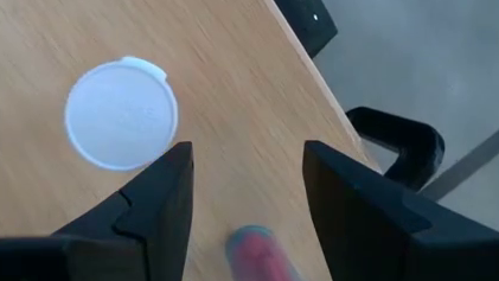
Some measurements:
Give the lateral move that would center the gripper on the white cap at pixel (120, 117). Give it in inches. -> left 1.3 inches
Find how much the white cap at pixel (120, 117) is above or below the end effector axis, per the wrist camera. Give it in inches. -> up 0.7 inches
